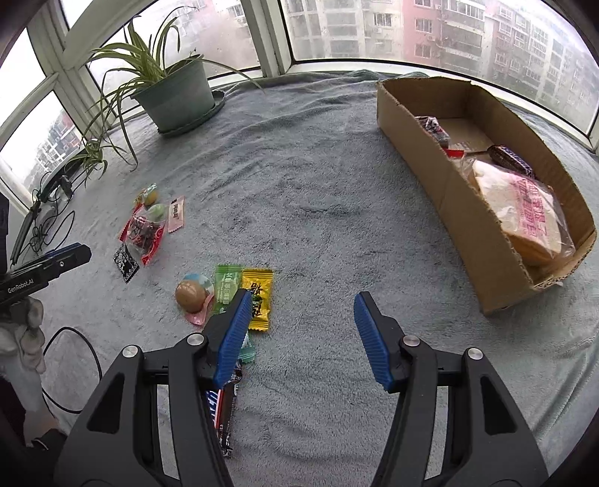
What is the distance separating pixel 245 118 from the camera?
31.7 cm

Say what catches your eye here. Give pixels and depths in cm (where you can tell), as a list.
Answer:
- cardboard box (430, 157): 15.6 cm
- bread bag (529, 213)

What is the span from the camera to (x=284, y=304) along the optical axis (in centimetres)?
16.6

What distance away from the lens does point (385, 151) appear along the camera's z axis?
0.23 metres

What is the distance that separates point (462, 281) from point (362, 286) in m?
0.08

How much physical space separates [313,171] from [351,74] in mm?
266

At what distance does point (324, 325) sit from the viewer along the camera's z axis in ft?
0.50

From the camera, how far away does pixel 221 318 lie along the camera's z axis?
8.9cm

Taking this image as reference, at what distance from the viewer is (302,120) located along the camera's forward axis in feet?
0.93

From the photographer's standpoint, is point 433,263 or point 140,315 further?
point 140,315

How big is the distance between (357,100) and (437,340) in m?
0.32

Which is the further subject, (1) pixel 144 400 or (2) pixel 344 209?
(2) pixel 344 209

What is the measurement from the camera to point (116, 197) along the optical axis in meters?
0.29

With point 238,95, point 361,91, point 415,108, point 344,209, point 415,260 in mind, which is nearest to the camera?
point 415,260

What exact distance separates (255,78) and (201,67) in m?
0.14

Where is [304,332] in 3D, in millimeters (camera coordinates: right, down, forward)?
(3, 67, 153)

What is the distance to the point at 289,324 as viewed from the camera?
6.20 inches

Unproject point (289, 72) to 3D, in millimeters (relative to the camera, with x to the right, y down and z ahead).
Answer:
(-22, -322, 371)
